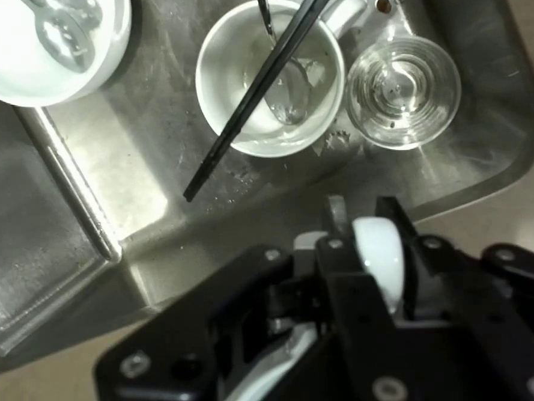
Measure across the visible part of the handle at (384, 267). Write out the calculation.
Real size ≈ 3.0 cm
Opposite edges: (371, 216), (396, 309)
Size in pixels = √((396 - 371)² + (309 - 216)²) = 96 px
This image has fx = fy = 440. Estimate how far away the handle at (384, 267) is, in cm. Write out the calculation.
Distance = focal length × real size / size in pixels = 440 × 3.0 / 96 = 13.8 cm
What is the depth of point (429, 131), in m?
0.303
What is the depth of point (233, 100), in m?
0.335
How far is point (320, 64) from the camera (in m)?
0.363
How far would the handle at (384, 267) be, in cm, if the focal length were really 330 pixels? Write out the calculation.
Distance = focal length × real size / size in pixels = 330 × 3.0 / 96 = 10.3 cm
